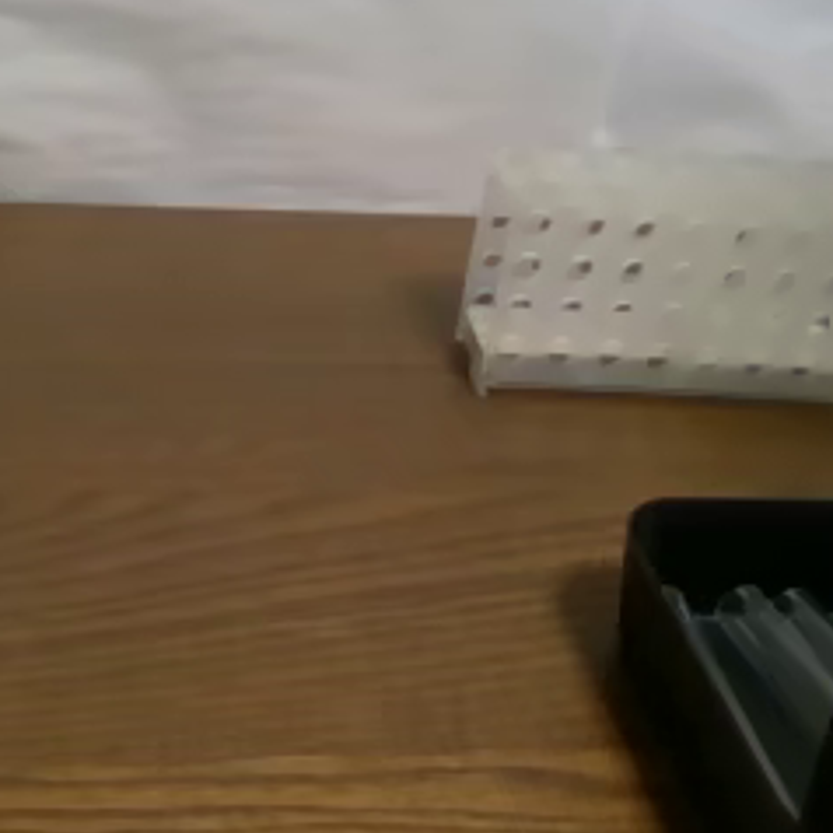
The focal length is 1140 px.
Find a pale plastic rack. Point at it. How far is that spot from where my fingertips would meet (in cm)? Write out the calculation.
Where the fingertips would meet: at (249, 778), depth ≈ 9.7 cm
Pale plastic rack: at (677, 274), depth ≈ 47.5 cm
Ahead = object depth - fingertip depth = 47.5 - 9.7 = 37.8 cm
Right of the fingertips ≈ 18.0 cm
Down from the fingertips ≈ -7.2 cm
Total distance = sqrt(ahead^2 + right^2 + down^2) = sqrt(37.8^2 + 18.0^2 + (-7.2)^2) = 42.5 cm
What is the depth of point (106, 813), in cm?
29.4
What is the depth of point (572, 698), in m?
0.341
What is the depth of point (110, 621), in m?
0.353
